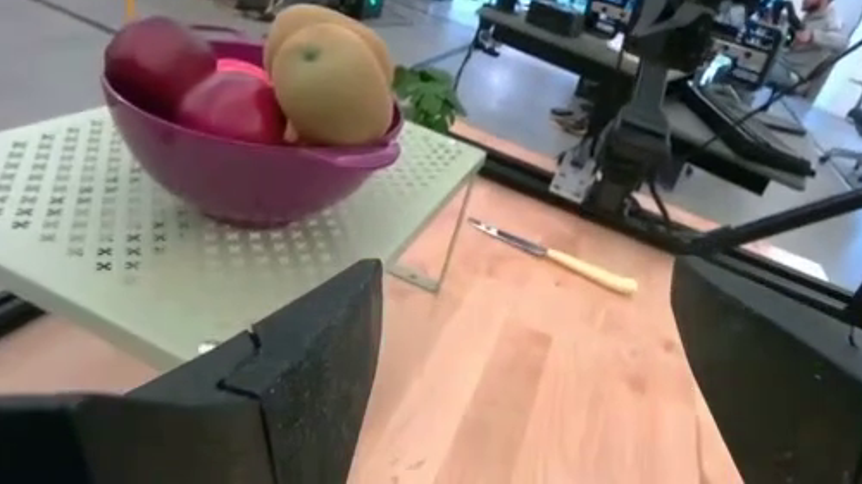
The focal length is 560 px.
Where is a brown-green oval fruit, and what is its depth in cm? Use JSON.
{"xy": [293, 12], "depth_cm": 29.7}
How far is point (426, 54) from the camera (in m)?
4.692
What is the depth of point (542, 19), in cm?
128.6
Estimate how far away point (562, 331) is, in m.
0.552
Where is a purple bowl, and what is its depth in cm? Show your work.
Position in the image: (256, 185)
Opposite edges: (129, 148), (369, 174)
Span in pixels = √((369 - 129)² + (174 - 148)²) = 241 px
Real span ≈ 10.9 cm
Distance from the camera = focal length × real span / span in pixels = 560 × 10.9 / 241 = 25.3 cm
